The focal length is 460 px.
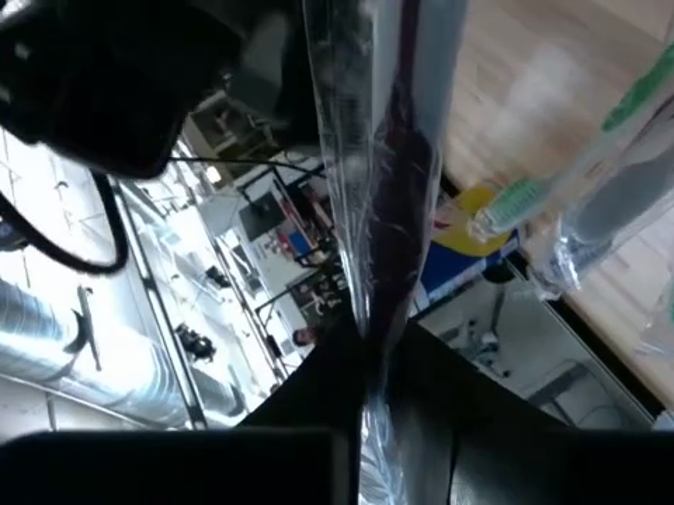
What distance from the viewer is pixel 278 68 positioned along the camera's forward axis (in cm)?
17.4

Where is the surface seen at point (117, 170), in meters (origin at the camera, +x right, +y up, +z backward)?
(-0.088, 0.033, -0.183)

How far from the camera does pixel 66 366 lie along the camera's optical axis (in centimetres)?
269.1

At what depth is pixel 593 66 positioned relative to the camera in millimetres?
345

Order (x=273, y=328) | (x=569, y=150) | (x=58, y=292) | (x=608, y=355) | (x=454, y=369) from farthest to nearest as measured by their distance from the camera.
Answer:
1. (x=273, y=328)
2. (x=58, y=292)
3. (x=608, y=355)
4. (x=569, y=150)
5. (x=454, y=369)

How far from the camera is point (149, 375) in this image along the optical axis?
3337 mm

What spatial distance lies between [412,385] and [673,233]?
39.3 cm

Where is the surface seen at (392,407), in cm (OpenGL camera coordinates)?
(1.2, -3.2, -9.4)

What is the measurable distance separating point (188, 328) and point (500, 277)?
11.969 feet

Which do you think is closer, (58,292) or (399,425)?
(399,425)

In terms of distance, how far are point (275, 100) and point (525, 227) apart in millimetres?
495

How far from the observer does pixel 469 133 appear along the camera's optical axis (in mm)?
603

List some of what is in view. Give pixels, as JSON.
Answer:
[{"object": "cellophane-wrapped dark-handled toothbrush", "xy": [374, 211]}]

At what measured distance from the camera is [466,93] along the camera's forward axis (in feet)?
1.79

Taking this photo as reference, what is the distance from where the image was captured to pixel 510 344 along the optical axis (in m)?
3.80

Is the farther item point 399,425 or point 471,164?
point 471,164

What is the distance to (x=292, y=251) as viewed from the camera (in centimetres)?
400.0

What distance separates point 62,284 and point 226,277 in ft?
5.01
